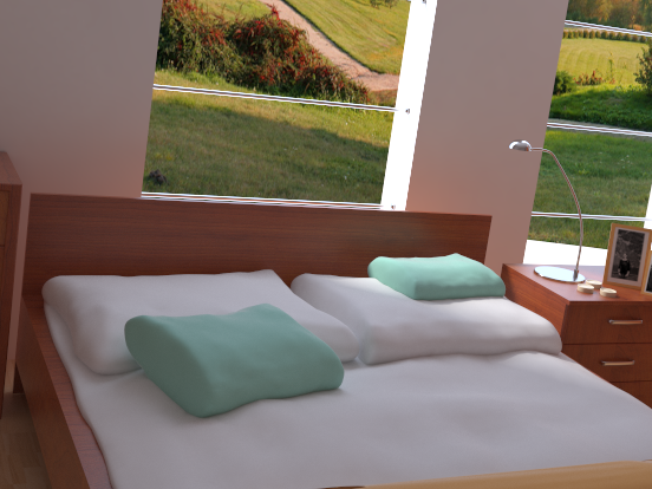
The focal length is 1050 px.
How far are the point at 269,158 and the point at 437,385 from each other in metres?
3.13

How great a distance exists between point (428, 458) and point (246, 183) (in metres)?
3.53

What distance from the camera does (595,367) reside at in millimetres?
3126

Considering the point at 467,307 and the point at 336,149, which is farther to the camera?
the point at 336,149

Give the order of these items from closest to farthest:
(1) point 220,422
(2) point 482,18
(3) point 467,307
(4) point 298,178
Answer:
(1) point 220,422 < (3) point 467,307 < (2) point 482,18 < (4) point 298,178

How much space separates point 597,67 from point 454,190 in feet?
8.15

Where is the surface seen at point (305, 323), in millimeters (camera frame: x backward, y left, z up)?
(-2658, 50, -196)

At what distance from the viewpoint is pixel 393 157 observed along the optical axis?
143 inches

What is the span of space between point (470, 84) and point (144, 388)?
67.5 inches

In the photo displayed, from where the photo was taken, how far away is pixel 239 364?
2252 millimetres

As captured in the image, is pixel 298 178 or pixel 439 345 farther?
pixel 298 178

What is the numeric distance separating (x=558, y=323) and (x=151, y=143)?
2.83 m

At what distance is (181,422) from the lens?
2.16 metres

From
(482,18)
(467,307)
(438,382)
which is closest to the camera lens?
(438,382)

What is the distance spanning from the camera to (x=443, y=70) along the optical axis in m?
3.44

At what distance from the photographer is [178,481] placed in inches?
75.2

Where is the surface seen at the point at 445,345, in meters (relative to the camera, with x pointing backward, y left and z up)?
(-2.74, -0.31, -0.26)

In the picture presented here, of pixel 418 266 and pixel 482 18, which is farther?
pixel 482 18

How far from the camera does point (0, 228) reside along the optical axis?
105 inches

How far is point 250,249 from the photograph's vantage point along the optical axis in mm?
3092

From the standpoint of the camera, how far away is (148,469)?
6.41ft

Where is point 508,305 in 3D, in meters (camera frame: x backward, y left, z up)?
(-2.97, -0.52, -0.17)

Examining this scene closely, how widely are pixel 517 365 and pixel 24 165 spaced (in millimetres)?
1493
